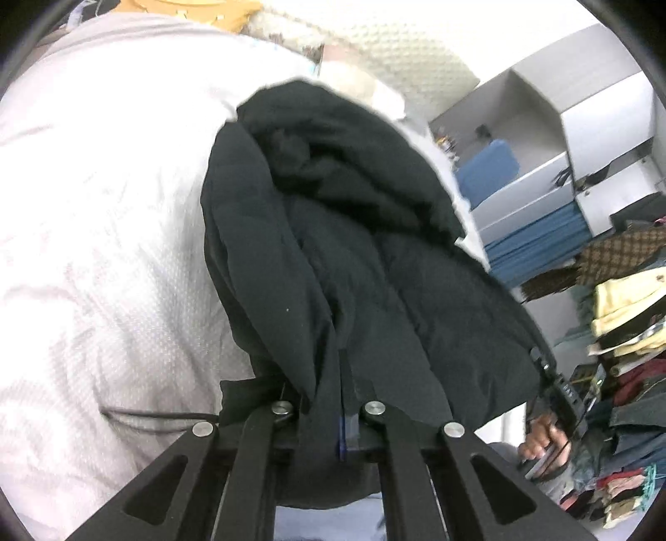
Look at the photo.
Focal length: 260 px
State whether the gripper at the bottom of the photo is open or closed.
The gripper is closed or nearly closed, pinching some dark fabric.
How far are the black jacket seen at x=333, y=232 and pixel x=535, y=229 from each other, in mm?
That's roughly 2163 millimeters.
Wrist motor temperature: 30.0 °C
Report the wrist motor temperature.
30.0 °C
Let me know the depth of the black jacket seen at x=333, y=232. Use mm.
Roughly 281 millimeters.
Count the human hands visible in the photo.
One hand
Pick the nearer of pixel x=451, y=93 and pixel x=313, y=160.
Pixel x=313, y=160 is closer to the camera.
In this image, which is closer: pixel x=339, y=239 or pixel x=126, y=339?
That would be pixel x=126, y=339.
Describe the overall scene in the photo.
A gripper is holding a dark padded garment over a bed with a white cover. On the right, a hand holds another dark device near the garment's edge. Behind it are a pale cabinet with open compartments and a pile of assorted clothes.
